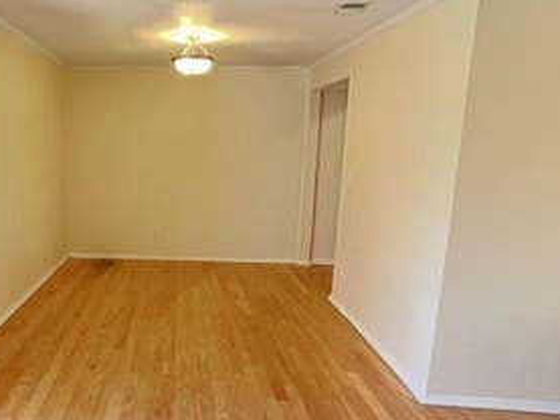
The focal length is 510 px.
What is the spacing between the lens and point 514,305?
313 cm

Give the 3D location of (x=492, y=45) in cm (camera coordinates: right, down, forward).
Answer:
(94, -79, 286)

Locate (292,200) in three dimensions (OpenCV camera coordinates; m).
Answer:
(0.03, -0.09, 6.13)

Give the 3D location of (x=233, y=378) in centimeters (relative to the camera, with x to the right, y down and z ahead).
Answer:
(-32, 103, 306)

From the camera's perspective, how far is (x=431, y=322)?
3119 millimetres

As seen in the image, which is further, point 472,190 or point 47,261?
point 47,261

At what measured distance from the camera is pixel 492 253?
3.06 metres

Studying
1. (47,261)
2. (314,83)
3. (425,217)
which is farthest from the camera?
(314,83)

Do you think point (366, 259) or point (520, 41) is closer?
point (520, 41)

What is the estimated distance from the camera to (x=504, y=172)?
299 cm

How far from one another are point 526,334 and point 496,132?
110 centimetres

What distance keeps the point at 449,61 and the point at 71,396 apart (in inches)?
107

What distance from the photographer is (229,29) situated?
3.87m

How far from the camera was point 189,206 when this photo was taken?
19.3ft

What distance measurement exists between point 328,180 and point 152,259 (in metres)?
2.21

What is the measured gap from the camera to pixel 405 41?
142 inches

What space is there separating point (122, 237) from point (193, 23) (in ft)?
9.85

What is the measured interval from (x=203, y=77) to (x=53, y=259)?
2622mm

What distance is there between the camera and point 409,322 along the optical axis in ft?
11.1

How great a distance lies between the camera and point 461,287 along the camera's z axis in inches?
121

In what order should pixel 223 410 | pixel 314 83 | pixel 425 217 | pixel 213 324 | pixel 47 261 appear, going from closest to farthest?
pixel 223 410 → pixel 425 217 → pixel 213 324 → pixel 47 261 → pixel 314 83

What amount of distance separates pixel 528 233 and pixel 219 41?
268 cm

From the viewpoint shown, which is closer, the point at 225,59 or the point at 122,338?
the point at 122,338
